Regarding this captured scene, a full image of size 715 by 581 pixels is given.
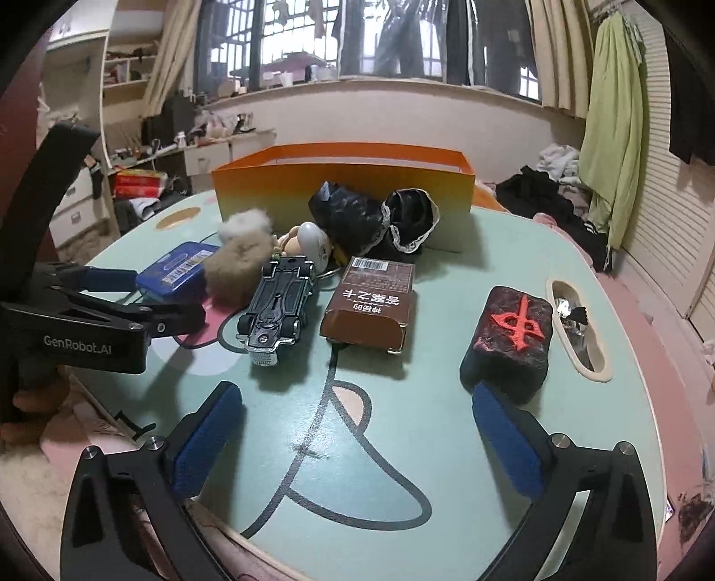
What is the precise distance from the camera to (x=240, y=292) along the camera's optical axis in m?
0.17

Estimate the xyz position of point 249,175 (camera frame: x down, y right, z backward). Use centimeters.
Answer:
(-11.8, -9.7, -21.8)

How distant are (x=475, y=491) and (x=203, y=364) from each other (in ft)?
0.48

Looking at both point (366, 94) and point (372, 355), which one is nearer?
point (372, 355)

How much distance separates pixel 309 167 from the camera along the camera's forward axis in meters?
0.20

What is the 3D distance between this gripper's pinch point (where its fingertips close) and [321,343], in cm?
3.1

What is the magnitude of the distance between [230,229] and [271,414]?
0.16 m

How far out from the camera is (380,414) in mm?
114

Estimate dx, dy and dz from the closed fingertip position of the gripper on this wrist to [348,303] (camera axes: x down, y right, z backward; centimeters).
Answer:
(-3.7, -0.5, -0.4)

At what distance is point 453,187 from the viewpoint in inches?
7.22

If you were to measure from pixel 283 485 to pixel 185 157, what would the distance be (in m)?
1.87

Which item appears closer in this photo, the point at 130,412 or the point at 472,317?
the point at 130,412

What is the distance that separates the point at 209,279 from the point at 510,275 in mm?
227

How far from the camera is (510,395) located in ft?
0.36

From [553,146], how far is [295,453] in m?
1.62

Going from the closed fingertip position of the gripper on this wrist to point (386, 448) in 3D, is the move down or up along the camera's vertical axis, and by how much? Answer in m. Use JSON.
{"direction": "down", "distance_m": 0.021}

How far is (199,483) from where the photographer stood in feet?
0.22

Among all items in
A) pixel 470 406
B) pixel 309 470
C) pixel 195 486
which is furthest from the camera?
pixel 470 406

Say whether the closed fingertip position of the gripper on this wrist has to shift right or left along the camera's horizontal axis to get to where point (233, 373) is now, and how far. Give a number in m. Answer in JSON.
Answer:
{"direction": "left", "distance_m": 0.065}

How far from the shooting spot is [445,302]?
175 mm

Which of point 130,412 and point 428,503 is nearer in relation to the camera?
point 428,503

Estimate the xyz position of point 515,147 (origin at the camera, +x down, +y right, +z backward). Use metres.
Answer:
(-0.819, 0.828, -1.087)

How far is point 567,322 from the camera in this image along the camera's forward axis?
159mm

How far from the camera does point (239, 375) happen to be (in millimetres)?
129

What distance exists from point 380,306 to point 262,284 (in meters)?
0.07

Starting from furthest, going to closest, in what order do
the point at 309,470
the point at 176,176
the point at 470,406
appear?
the point at 176,176 → the point at 470,406 → the point at 309,470

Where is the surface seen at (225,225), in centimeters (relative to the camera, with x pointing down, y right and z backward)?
(-6.9, -11.4, -21.3)
